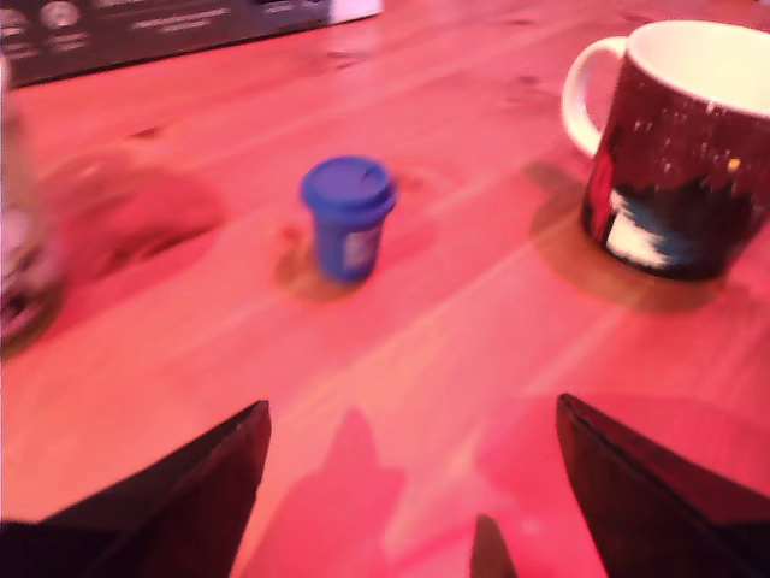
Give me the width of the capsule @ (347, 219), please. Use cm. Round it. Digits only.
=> 3
